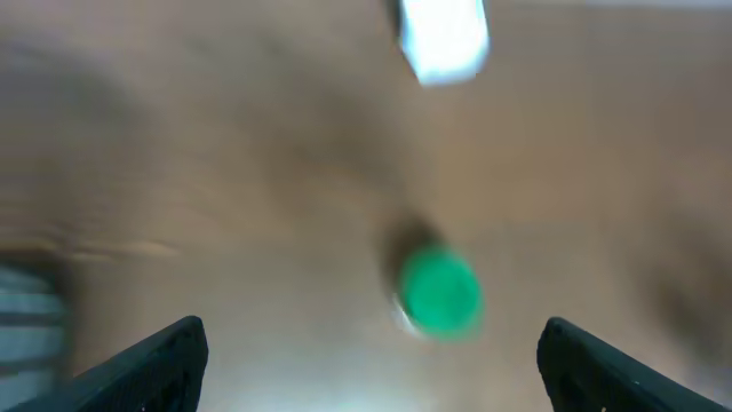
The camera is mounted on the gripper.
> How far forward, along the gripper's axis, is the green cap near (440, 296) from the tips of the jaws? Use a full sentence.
The approach-axis offset between the TCP and the green cap near (440, 296) is 19 cm.
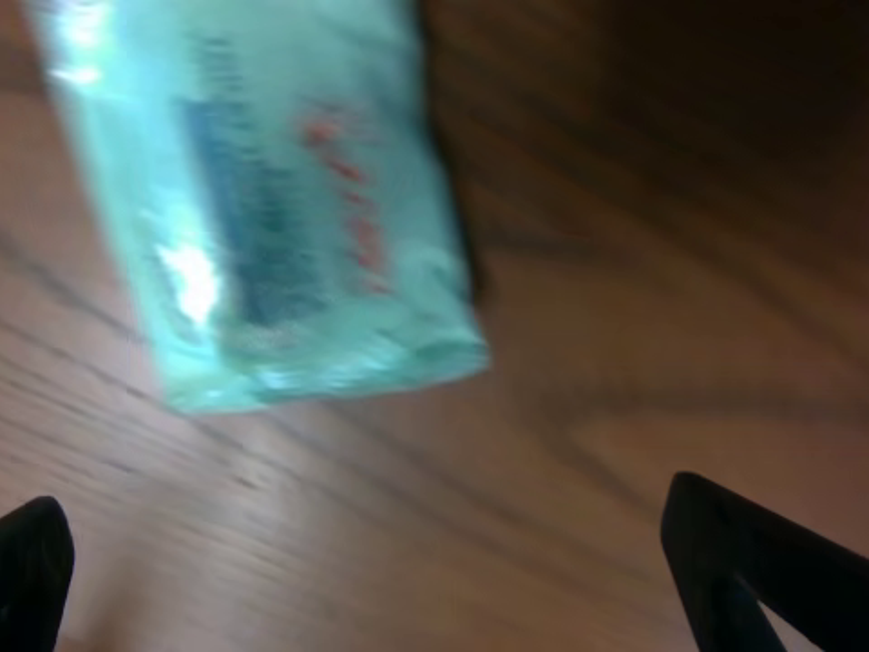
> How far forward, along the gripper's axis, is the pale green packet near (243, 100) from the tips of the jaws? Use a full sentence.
The approach-axis offset between the TCP and the pale green packet near (243, 100) is 6 cm.
